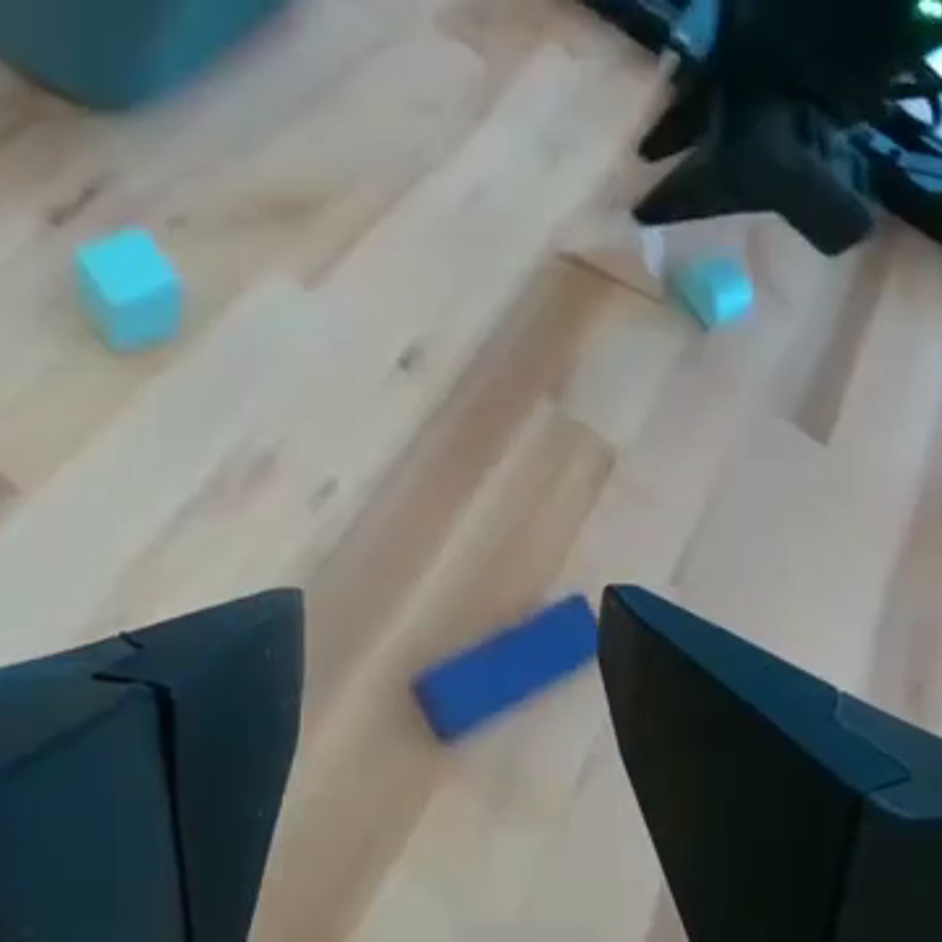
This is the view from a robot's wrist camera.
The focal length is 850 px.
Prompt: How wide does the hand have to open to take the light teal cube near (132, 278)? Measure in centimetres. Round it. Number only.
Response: 4

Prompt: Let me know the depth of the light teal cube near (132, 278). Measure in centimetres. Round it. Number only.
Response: 32

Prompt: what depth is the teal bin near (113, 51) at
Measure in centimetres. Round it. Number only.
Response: 35

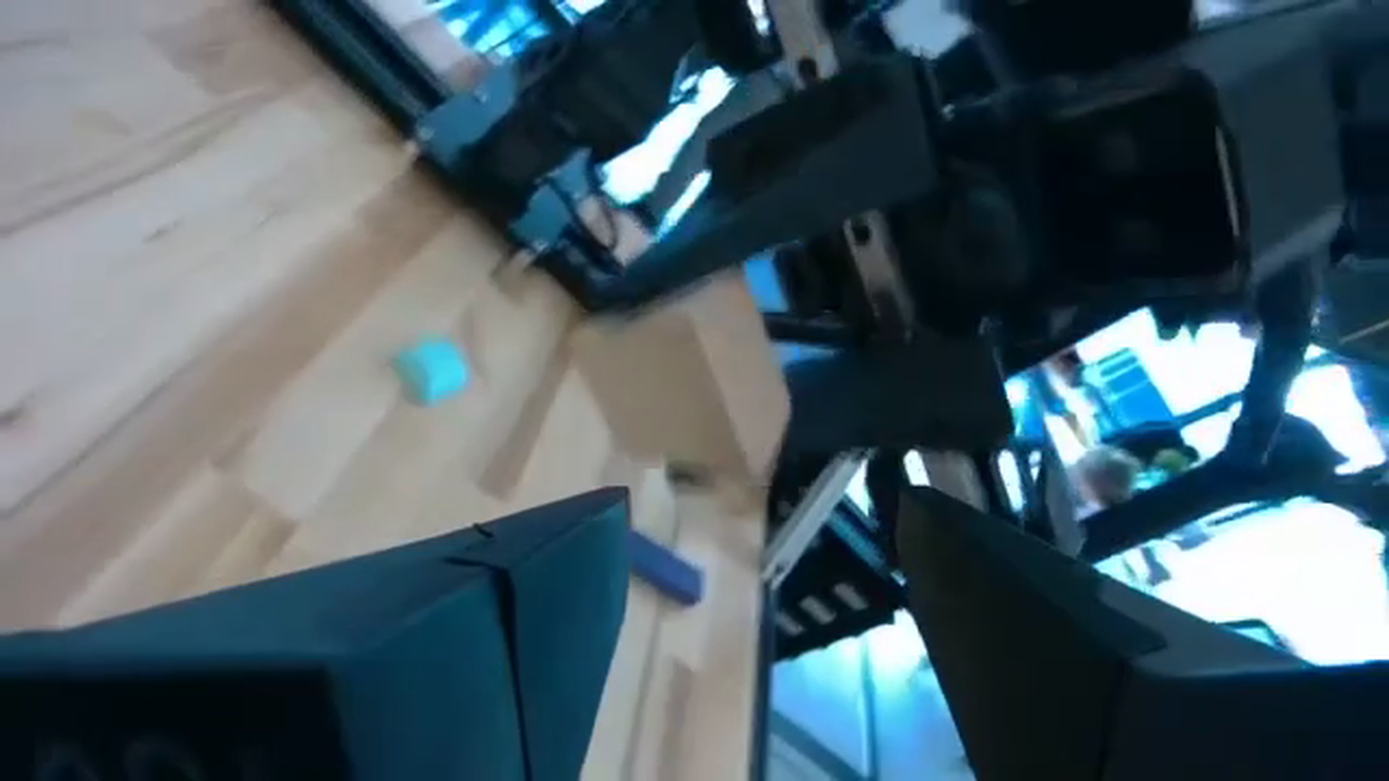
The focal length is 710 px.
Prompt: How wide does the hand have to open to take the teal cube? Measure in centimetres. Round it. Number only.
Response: 4

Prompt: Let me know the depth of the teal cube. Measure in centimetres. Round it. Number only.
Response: 41

